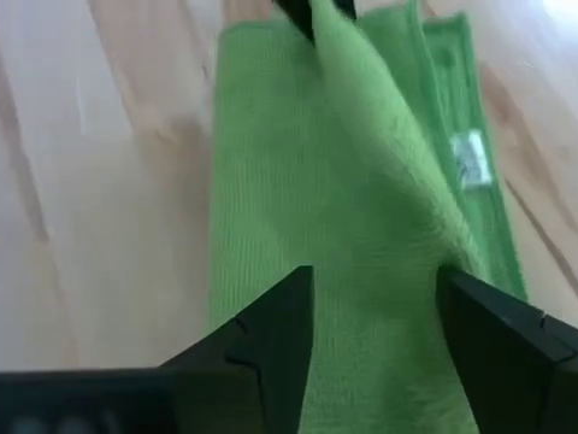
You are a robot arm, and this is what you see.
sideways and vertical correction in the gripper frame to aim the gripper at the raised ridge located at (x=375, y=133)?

The sideways and vertical offset from the gripper's axis to the raised ridge located at (x=375, y=133) is 3 mm to the left and 38 mm up.

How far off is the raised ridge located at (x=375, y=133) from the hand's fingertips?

About 43 mm from the raised ridge located at (x=375, y=133).

